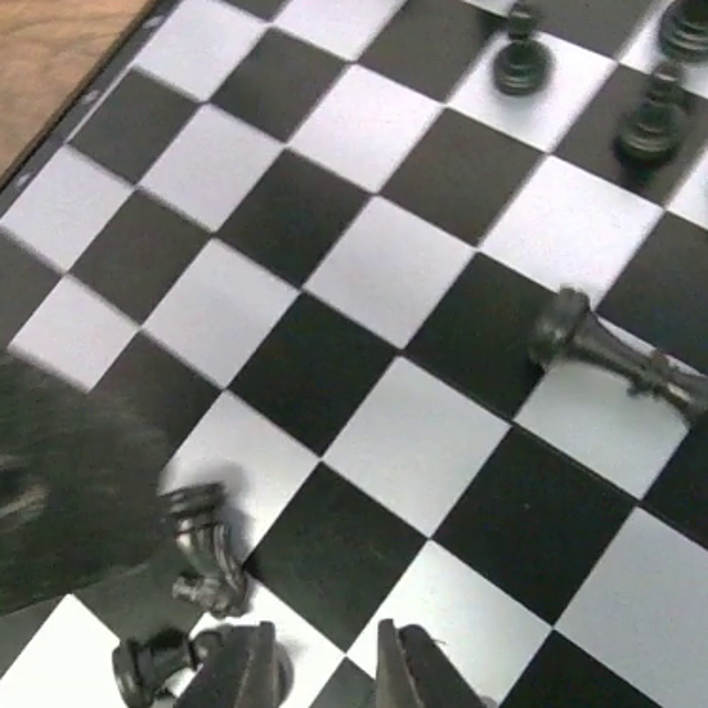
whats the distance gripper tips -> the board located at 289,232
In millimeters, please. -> 130 millimeters
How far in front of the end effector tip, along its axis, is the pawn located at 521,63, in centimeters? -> 13.5 centimeters
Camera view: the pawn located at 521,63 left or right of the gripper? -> Right
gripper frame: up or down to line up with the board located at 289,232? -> Up
